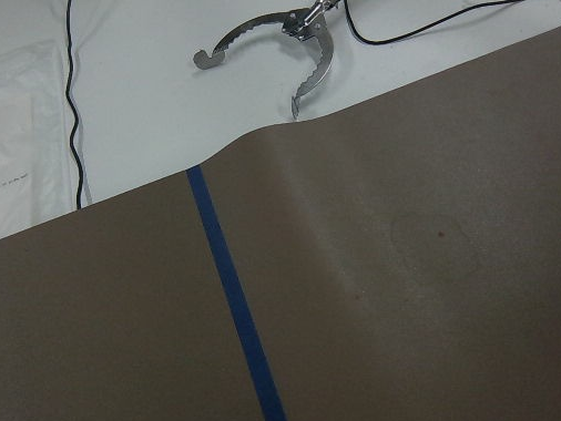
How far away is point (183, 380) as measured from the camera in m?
0.267

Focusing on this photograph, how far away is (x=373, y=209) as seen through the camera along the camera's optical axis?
0.307 m

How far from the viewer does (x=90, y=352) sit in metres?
0.285

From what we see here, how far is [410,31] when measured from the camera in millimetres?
551

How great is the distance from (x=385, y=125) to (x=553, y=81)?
114 millimetres

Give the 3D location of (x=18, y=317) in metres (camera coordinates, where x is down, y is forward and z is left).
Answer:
(0.064, 0.305, 0.156)

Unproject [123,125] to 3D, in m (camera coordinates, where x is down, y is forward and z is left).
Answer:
(-0.089, 0.540, 0.164)

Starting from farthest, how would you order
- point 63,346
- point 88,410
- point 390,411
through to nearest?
point 63,346, point 88,410, point 390,411

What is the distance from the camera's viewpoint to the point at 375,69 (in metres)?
0.527

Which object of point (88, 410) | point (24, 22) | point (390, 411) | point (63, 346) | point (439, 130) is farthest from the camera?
point (24, 22)

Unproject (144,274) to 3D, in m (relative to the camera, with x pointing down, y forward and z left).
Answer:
(0.038, 0.308, 0.081)

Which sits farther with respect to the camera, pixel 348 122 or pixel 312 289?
pixel 348 122

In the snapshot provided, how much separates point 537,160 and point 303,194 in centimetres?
14.0

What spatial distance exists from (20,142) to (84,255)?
29.3 centimetres

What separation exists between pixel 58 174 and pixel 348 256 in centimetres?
34.9

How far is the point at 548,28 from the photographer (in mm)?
520

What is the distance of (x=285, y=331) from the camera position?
0.272m

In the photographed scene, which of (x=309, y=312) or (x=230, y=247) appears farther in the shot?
(x=230, y=247)

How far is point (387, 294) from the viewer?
10.84 inches

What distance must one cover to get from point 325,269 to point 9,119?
0.457 metres

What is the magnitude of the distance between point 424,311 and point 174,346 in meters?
0.134

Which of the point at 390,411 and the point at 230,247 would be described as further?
the point at 230,247

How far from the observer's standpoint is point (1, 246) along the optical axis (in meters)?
0.338
